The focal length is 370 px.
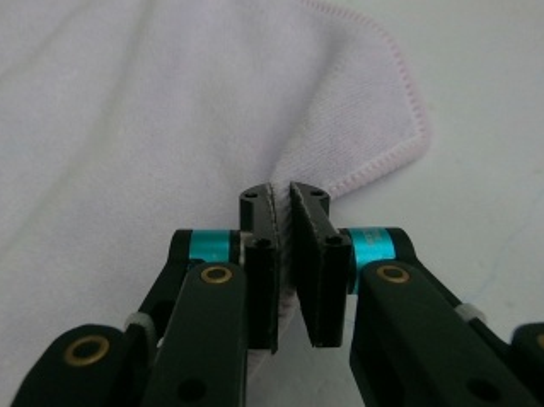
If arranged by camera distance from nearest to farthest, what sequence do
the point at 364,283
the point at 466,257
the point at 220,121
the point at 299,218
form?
the point at 364,283 → the point at 299,218 → the point at 466,257 → the point at 220,121

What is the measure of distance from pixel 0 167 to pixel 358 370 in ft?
0.464

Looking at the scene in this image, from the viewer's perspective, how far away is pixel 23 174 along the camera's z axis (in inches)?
5.15

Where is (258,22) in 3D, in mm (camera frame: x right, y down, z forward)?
(-6, -77, 157)

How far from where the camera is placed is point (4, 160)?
0.134 m

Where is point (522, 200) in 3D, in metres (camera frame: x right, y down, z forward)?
(0.078, -0.001, 0.122)

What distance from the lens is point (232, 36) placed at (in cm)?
15.4

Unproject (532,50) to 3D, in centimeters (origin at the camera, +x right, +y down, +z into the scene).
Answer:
(9.8, -5.8, 14.8)

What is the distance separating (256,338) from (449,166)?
0.088 m

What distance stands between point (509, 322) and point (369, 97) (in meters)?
0.076

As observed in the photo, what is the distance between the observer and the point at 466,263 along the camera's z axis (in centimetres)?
11.4

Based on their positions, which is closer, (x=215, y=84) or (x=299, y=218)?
(x=299, y=218)

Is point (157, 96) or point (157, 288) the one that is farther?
point (157, 96)

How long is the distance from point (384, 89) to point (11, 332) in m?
0.141

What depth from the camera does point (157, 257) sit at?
4.55 inches

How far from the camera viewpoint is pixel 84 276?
0.114 m

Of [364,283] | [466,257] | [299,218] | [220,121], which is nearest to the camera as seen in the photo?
[364,283]

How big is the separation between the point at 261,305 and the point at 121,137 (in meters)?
0.091

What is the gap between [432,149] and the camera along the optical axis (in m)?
0.129

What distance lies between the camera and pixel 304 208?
8.9cm

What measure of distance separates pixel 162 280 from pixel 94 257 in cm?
5.3

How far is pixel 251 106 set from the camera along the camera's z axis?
0.455 feet

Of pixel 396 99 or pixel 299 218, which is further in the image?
pixel 396 99
